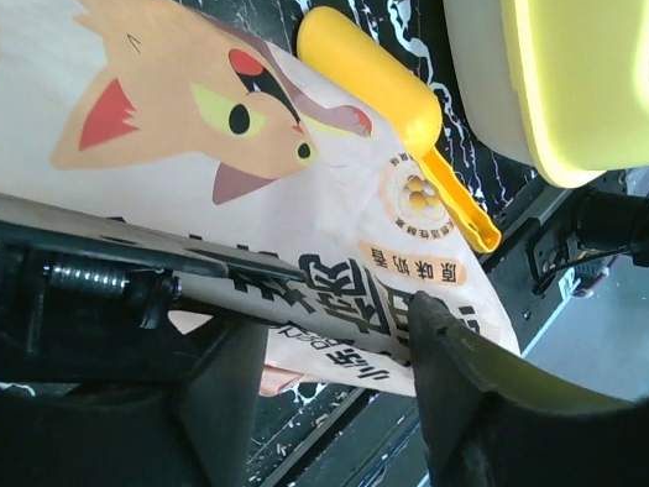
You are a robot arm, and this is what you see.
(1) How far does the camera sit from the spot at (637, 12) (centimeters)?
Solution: I'd say 24.4 cm.
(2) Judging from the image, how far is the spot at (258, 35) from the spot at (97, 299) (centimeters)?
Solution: I'd say 22.8 cm.
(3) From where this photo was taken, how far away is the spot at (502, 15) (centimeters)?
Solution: Somewhere near 28.4 cm.
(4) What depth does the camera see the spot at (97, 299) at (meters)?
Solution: 0.084 m, roughly.
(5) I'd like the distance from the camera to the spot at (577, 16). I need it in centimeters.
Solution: It's 26.4 cm away.
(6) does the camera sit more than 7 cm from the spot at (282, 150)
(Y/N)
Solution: Y.
